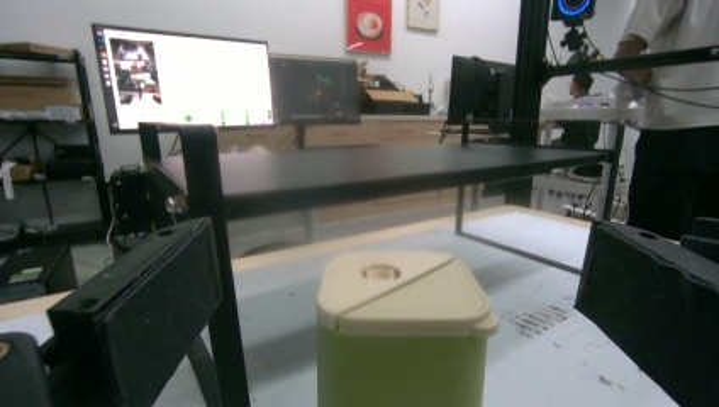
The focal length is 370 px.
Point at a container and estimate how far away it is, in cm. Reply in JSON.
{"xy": [404, 326], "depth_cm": 11.5}
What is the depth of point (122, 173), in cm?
239.0
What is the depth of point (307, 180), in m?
0.218
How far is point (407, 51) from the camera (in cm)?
347.5
